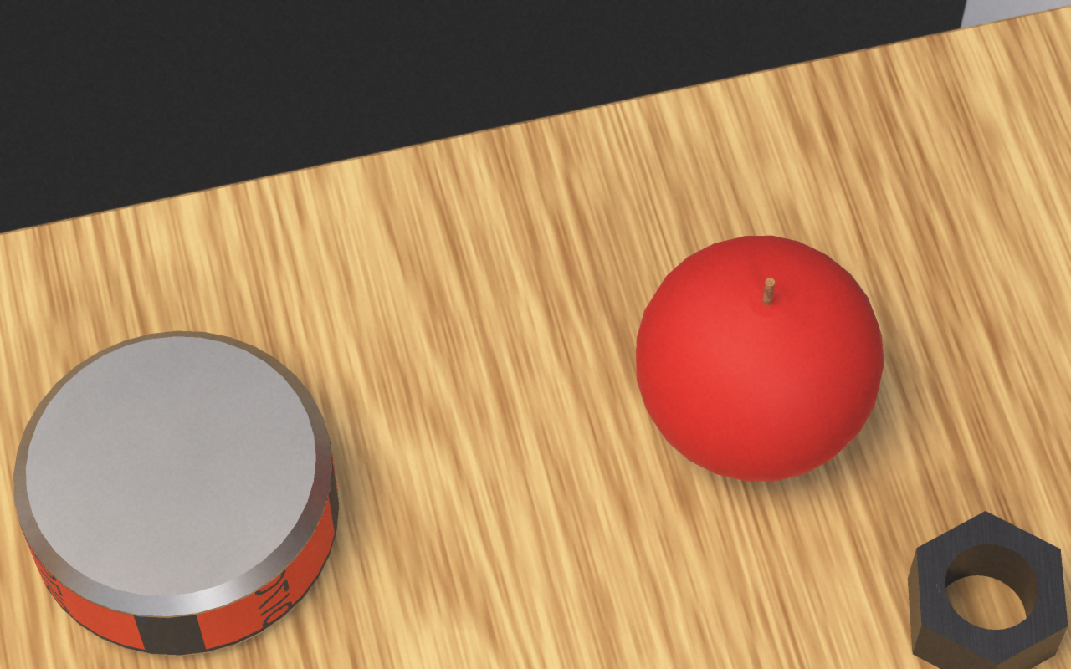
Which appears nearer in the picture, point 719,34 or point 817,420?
point 817,420

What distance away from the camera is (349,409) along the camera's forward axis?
29.91 inches

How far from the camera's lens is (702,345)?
0.704 m

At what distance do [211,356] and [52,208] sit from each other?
52.4 centimetres

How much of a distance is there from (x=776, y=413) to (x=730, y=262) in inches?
1.71

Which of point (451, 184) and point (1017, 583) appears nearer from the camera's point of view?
point (1017, 583)

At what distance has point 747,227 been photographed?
789 mm

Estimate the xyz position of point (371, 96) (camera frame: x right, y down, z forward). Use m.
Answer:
(-0.074, -0.108, 1.217)

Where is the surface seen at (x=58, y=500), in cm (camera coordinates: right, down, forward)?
(-12.6, 4.4, 70.7)

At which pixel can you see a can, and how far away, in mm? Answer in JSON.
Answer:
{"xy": [177, 492], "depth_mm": 708}

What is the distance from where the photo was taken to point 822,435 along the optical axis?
71.0cm

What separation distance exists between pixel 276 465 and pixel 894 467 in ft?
0.569

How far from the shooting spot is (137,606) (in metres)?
0.695

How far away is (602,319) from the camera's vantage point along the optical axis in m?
0.774

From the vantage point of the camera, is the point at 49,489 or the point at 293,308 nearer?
the point at 49,489

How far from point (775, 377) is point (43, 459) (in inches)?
7.68

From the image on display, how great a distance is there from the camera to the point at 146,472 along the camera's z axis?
0.711 meters

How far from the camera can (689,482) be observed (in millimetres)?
748
